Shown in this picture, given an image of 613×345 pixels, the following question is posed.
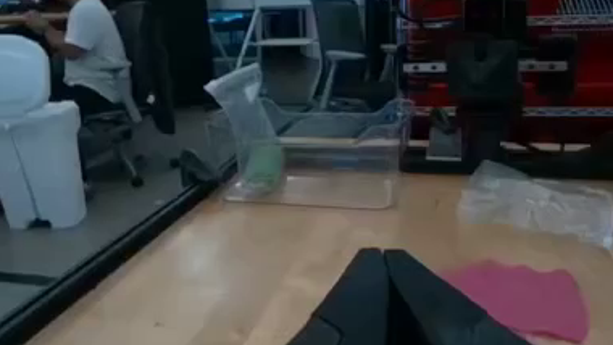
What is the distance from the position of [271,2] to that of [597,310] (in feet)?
16.060

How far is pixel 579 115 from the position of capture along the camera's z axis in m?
1.889

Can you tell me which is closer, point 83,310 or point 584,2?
point 83,310

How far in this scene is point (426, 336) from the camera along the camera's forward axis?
0.224 ft

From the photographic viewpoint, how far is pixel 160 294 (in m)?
0.470

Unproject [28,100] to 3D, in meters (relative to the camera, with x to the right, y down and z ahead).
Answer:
(-1.192, -0.307, 2.306)

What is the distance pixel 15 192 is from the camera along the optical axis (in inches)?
98.52

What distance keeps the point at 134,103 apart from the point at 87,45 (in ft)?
1.665

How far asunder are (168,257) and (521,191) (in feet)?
1.318

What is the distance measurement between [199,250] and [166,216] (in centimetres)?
8.8

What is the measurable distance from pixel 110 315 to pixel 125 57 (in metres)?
2.861

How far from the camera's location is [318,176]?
74.7cm

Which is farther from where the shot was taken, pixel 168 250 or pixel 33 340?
pixel 168 250

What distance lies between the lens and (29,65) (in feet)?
7.446

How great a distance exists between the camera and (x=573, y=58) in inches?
20.65

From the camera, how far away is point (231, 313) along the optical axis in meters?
0.434

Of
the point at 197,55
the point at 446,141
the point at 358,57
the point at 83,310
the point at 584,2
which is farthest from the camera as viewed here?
the point at 197,55

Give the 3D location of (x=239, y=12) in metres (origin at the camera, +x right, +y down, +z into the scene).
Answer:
(-0.631, -1.526, 5.045)

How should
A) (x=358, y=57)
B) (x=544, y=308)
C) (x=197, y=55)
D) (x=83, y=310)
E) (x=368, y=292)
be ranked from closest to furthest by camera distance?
(x=368, y=292) → (x=544, y=308) → (x=83, y=310) → (x=358, y=57) → (x=197, y=55)

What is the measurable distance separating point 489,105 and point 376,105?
8.421 feet

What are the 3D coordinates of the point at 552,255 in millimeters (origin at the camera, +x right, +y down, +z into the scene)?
(240, 81, 494)

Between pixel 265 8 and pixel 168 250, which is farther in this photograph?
pixel 265 8

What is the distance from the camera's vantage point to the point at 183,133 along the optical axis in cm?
406.3
